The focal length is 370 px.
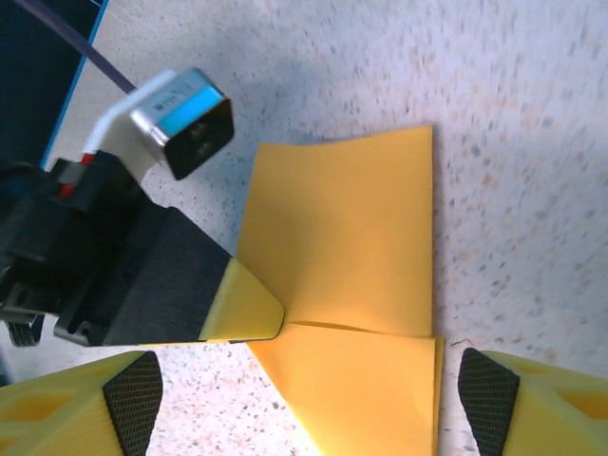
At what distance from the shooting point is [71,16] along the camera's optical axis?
1.925 ft

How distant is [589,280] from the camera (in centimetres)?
13.0

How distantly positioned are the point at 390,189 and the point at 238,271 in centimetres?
8.4

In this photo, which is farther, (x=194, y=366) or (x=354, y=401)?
(x=194, y=366)

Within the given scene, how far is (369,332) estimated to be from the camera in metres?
0.165

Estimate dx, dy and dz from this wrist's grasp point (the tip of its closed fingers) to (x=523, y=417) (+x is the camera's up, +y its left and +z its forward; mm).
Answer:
(0, -39, -25)

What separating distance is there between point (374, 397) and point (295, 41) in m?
0.234

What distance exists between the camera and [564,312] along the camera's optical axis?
5.20 inches

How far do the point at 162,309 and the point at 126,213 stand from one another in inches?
1.70

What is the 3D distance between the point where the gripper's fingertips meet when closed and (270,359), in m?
0.093

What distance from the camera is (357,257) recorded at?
17.9 cm

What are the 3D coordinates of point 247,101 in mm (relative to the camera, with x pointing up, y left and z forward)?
(99, 44, 280)

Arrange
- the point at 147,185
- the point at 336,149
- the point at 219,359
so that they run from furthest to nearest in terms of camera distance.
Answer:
the point at 147,185 → the point at 219,359 → the point at 336,149

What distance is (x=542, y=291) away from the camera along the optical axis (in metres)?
0.138

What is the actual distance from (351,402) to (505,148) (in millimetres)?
128

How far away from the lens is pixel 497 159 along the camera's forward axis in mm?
159

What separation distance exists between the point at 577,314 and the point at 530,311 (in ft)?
0.047

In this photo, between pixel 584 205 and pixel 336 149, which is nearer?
pixel 584 205

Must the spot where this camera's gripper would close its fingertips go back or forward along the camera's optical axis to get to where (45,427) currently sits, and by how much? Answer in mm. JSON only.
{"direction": "back", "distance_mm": 35}

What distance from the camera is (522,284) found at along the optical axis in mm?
142

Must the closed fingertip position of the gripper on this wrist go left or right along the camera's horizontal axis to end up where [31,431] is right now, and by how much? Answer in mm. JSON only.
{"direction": "left", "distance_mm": 44}

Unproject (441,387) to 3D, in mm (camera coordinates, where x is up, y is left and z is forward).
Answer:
(-63, -56, 151)

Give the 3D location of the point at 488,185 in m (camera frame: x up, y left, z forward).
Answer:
(0.020, -0.079, 0.159)

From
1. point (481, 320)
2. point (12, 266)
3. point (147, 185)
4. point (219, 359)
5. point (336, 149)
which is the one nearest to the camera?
point (12, 266)

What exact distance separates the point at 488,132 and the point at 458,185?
0.027 m

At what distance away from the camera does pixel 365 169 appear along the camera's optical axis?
7.59 inches
